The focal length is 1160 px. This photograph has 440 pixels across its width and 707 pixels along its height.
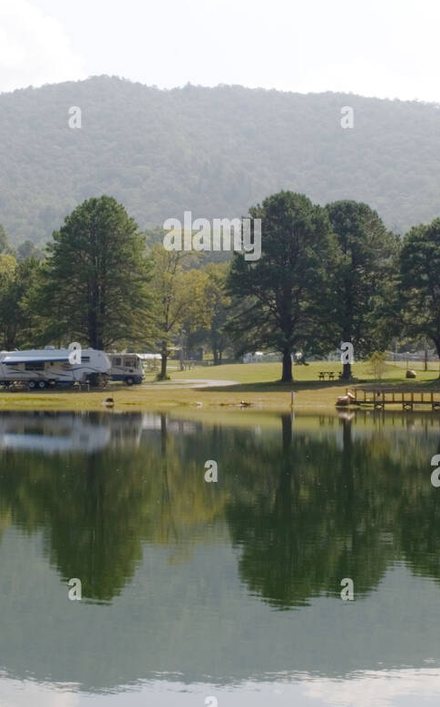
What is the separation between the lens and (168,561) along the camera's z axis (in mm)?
26169

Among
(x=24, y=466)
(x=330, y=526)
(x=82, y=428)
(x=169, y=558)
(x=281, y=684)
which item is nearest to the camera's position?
(x=281, y=684)

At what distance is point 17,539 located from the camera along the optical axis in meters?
28.9

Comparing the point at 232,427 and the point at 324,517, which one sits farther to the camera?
the point at 232,427

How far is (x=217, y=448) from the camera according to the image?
176 feet

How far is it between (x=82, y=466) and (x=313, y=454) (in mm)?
10919

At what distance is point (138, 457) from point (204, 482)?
8.85 metres

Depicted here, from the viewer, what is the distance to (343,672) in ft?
58.4

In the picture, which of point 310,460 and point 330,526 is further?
point 310,460

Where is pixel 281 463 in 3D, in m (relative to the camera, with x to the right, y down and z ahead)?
(2.48, 4.41, 47.27)

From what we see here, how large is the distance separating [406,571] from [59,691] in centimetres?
1053

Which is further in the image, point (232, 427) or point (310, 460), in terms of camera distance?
point (232, 427)

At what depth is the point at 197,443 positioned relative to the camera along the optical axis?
2243 inches

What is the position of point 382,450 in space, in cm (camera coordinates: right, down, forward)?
(740, 442, 5351)

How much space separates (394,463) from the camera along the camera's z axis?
157 ft

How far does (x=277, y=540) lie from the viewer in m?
29.3

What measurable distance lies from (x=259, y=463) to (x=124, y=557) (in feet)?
68.5

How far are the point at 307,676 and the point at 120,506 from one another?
1796 cm

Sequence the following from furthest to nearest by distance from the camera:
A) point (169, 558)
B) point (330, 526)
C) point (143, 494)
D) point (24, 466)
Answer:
point (24, 466), point (143, 494), point (330, 526), point (169, 558)

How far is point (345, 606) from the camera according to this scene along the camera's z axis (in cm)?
2189

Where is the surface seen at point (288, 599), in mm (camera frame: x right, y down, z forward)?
(1285, 4638, 22368)

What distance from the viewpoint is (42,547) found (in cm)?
2781

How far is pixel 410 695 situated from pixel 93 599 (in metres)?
7.42
